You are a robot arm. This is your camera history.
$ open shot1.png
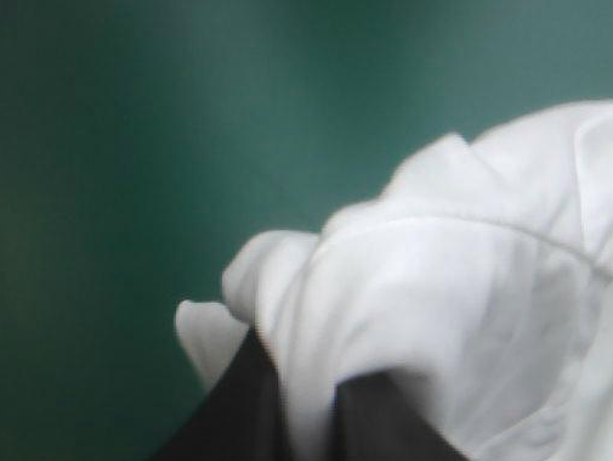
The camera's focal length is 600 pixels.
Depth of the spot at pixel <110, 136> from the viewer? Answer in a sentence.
Its depth is about 48.4 cm.
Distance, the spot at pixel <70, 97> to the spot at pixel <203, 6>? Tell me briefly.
Somewhere around 14.2 cm.
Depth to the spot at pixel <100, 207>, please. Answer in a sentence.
Its depth is about 46.1 cm.
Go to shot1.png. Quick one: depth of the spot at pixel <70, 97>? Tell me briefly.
Roughly 49.8 cm.
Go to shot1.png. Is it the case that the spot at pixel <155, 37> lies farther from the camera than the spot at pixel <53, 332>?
Yes
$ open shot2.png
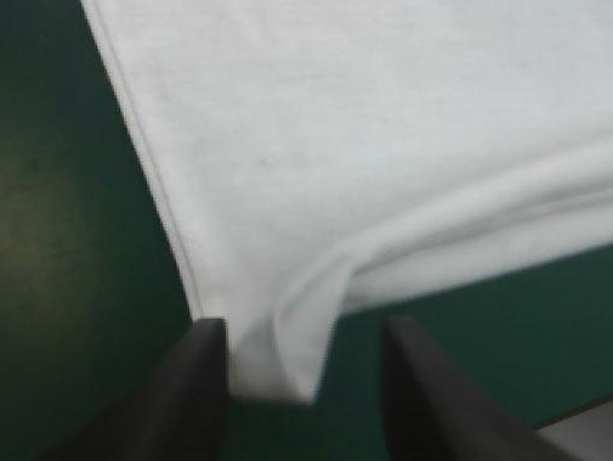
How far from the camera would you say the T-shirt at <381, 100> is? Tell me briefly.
Around 15.9 cm.
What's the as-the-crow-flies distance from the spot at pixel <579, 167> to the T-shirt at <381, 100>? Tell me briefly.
approx 5.6 cm
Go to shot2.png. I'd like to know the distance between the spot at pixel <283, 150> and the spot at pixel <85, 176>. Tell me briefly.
Around 5.1 cm.
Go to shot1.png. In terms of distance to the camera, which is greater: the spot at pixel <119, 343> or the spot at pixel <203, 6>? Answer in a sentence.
That would be the spot at pixel <203, 6>.
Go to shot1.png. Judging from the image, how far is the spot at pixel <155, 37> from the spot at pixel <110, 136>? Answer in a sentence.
That's roughly 10.5 cm.
